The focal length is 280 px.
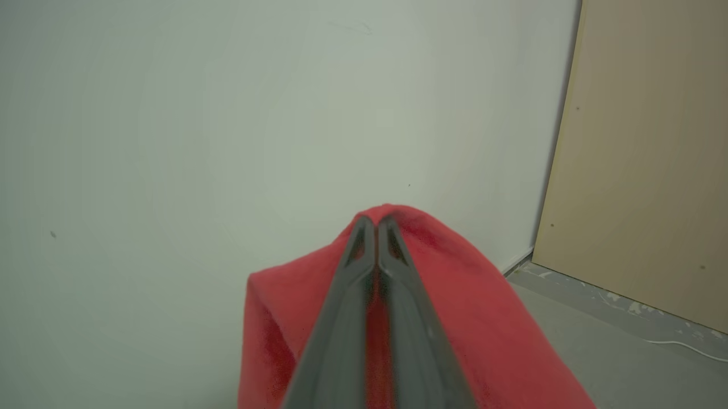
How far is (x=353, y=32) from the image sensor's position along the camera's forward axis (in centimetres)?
46.4

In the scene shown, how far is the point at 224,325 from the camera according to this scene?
43.2 centimetres

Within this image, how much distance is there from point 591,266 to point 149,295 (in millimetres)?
1381

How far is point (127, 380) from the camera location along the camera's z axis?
1.164 feet

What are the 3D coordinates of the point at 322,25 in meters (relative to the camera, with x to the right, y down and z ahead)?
(-0.065, -0.303, 0.427)

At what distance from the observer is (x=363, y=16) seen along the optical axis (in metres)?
0.47

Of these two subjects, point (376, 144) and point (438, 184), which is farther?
point (438, 184)

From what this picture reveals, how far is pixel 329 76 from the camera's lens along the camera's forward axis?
457mm

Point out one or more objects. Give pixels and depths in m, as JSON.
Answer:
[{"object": "tan panel", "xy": [643, 158], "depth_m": 0.860}, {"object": "pale wall", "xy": [171, 114], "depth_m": 0.334}]

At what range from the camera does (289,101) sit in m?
0.43

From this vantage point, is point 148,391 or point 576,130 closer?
point 148,391

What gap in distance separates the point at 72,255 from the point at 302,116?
1.140ft

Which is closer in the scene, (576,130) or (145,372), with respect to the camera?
(145,372)

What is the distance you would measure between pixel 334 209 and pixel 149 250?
0.950 ft

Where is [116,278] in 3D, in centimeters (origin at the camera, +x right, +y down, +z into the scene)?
(-30.8, 7.7, 32.8)

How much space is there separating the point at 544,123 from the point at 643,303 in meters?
0.75

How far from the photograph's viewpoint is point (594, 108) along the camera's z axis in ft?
3.01

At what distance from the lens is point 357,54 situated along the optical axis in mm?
478
